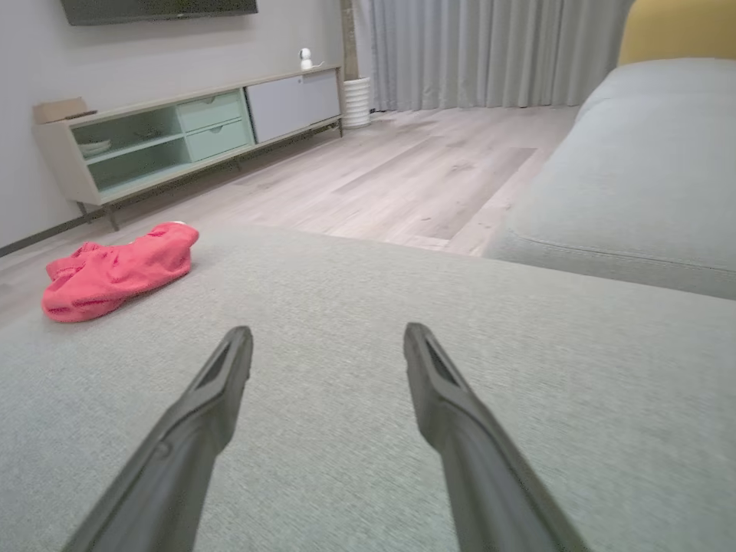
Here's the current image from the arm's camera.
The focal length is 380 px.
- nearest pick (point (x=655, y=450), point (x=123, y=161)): point (x=655, y=450)
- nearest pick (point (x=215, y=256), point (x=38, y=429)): point (x=38, y=429)
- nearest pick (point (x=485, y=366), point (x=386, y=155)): point (x=485, y=366)
